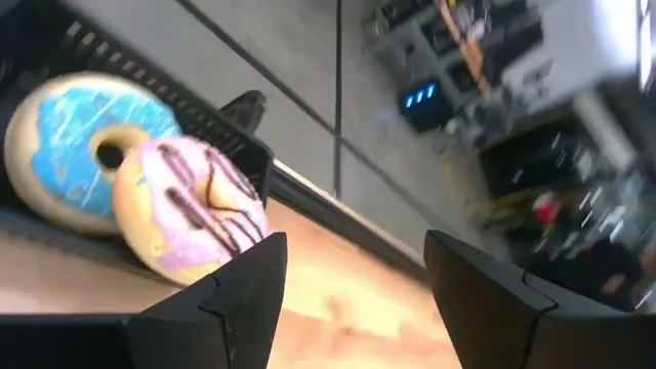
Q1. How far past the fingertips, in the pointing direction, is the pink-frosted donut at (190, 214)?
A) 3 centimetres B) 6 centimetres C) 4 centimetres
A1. C

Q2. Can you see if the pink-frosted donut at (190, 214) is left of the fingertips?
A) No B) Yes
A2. B

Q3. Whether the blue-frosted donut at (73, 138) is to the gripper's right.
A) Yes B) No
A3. B

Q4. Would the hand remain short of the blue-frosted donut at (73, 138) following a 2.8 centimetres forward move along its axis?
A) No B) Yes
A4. B

